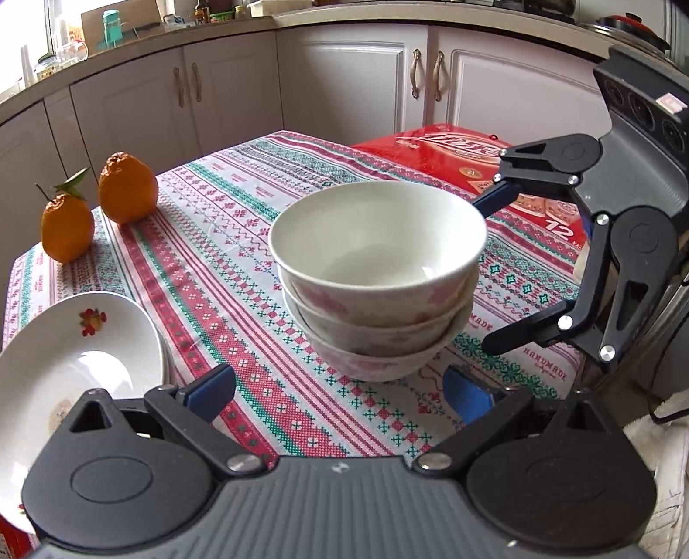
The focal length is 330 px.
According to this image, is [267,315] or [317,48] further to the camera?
[317,48]

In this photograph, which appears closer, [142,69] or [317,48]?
[142,69]

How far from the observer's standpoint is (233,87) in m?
0.967

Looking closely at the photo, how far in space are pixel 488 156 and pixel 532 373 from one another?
18.37 inches

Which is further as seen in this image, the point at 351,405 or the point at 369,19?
the point at 369,19

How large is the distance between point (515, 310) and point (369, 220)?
14.3cm

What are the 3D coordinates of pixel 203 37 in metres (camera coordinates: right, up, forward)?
(-0.444, 0.784, 0.753)

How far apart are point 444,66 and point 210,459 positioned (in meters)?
0.910

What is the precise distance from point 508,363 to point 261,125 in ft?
4.046

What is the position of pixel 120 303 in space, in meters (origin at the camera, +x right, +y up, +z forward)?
(-0.159, -0.016, 0.191)

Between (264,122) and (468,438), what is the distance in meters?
1.313

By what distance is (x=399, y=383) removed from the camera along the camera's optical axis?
19.8 centimetres

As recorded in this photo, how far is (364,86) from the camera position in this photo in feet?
2.864

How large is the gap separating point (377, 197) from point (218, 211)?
9.08 inches

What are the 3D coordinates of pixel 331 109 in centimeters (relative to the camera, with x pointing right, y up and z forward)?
(-4.3, 59.1, 101.6)

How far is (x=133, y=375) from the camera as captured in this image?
7.39 inches

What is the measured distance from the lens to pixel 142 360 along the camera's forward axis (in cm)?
18.8

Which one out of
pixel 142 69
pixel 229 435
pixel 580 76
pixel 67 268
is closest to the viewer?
pixel 229 435

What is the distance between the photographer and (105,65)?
1.886 feet

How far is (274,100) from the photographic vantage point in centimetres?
112.6

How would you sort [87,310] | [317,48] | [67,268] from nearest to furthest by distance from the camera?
1. [87,310]
2. [67,268]
3. [317,48]

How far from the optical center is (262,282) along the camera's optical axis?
26.8cm

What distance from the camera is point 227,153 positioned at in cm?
50.9
